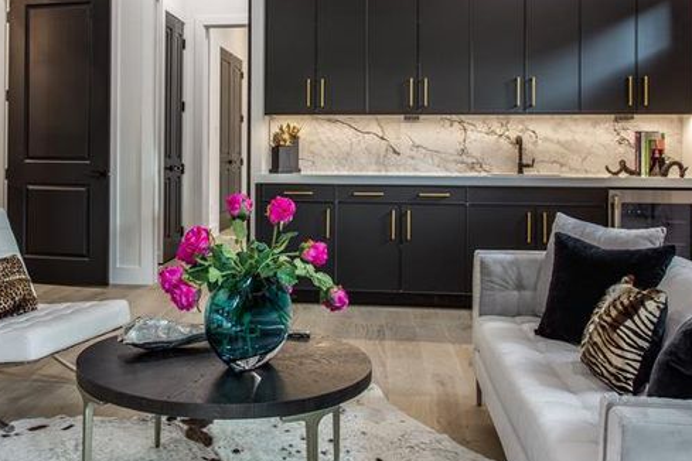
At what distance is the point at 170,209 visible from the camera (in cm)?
660

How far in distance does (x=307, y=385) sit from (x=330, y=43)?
3.82m

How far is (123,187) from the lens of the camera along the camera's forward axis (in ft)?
19.4

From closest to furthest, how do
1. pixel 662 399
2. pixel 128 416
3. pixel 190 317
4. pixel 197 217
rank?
pixel 662 399 → pixel 128 416 → pixel 190 317 → pixel 197 217

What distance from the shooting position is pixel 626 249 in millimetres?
2972

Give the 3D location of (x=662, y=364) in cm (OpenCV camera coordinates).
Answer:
(64, 27, 170)

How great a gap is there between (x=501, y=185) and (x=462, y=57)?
0.98m

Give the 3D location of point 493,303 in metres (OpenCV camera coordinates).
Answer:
(0.61, 0.30, 3.37)

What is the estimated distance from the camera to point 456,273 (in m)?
5.46

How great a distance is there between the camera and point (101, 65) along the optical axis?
18.9 feet

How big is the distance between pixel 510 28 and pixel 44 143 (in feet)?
12.0

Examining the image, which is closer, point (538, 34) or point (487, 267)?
point (487, 267)

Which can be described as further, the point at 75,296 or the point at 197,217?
the point at 197,217

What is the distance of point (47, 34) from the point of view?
5.75 meters

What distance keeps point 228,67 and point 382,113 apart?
4127mm

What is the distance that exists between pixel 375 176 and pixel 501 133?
111cm

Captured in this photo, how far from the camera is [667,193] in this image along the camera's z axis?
5.34 meters

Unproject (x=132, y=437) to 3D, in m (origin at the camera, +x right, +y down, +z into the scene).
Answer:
(-0.81, 0.78, 2.85)

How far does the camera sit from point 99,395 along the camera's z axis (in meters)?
2.09

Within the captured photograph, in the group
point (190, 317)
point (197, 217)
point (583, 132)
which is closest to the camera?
point (190, 317)

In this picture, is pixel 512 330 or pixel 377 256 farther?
pixel 377 256

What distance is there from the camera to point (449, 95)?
5578mm

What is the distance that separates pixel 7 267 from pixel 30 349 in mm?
685
